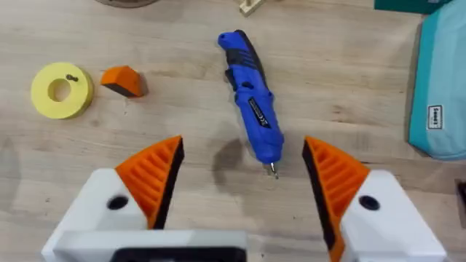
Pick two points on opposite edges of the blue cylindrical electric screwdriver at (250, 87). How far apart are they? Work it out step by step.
Real size ≈ 19.8 cm
Edge pixels: (230, 32), (277, 160)
Apparent size = √((277 - 230)² + (160 - 32)²) = 136 px
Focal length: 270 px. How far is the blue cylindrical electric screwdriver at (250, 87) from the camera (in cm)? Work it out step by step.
Distance from the camera = focal length × real size / apparent size = 270 × 19.8 / 136 = 39.3 cm
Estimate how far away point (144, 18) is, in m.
0.432
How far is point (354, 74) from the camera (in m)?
0.417
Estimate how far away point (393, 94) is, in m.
0.412
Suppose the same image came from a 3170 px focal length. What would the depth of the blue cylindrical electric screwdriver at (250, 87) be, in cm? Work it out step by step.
Distance from the camera = focal length × real size / apparent size = 3170 × 19.8 / 136 = 461.5 cm
